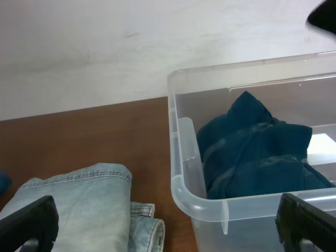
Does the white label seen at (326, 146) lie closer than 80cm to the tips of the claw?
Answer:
Yep
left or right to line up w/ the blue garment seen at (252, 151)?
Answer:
It's right for the blue garment seen at (252, 151).
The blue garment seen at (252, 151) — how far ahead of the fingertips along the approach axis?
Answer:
About 16.1cm along the axis.
